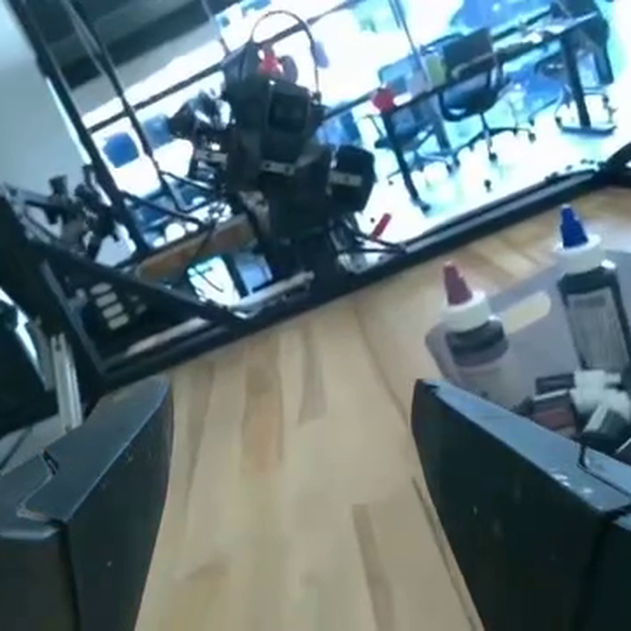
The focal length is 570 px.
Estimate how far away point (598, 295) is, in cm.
35.4
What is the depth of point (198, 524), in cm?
43.8
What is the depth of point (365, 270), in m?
0.760
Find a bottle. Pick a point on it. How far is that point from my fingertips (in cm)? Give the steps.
Where the fingertips would meet: pixel (307, 412), depth: about 10.9 cm
Bottle: pixel (588, 286), depth: about 35.5 cm
Ahead = object depth - fingertip depth = 35.5 - 10.9 = 24.6 cm
Right of the fingertips: about 20.0 cm
Down from the fingertips: about -3.6 cm
Distance = sqrt(ahead^2 + right^2 + down^2) = sqrt(24.6^2 + 20.0^2 + (-3.6)^2) = 31.9 cm
